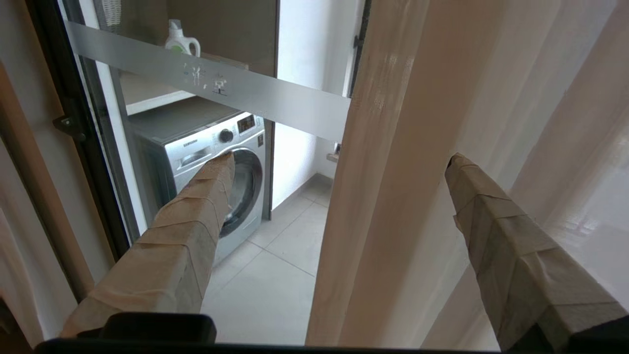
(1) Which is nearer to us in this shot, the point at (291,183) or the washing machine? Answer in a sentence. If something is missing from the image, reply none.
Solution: The washing machine is closer to the camera.
